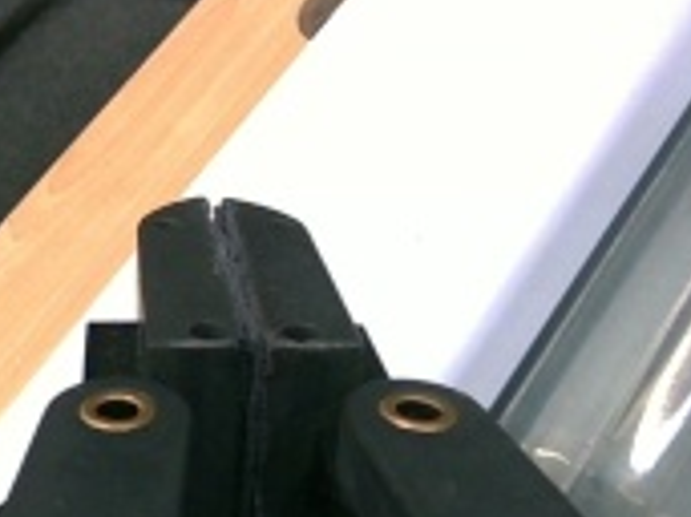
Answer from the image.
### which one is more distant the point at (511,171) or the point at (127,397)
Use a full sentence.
Given the point at (511,171) and the point at (127,397), the farther one from the lens is the point at (511,171).

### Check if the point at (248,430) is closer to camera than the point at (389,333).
yes

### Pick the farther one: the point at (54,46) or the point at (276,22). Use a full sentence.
From the camera's viewpoint, the farther of the point at (54,46) and the point at (276,22) is the point at (54,46).

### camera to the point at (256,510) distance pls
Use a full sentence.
From the viewpoint of this photo, the point at (256,510) is 4 inches away.

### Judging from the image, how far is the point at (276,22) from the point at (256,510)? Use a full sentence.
The estimated distance from the point at (256,510) to the point at (276,22) is 14 inches.

